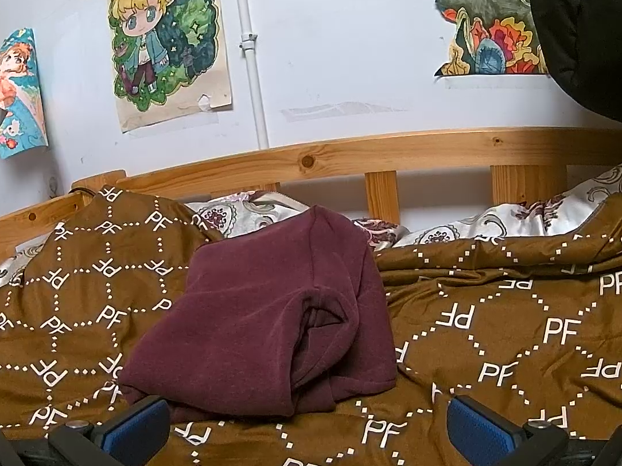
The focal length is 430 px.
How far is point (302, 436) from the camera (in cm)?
32.3
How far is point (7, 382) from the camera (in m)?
0.337
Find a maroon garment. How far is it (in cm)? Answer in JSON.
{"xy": [279, 323], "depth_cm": 32.2}
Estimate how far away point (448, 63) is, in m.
0.577
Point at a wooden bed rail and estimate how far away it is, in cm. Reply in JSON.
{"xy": [528, 160], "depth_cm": 53.9}
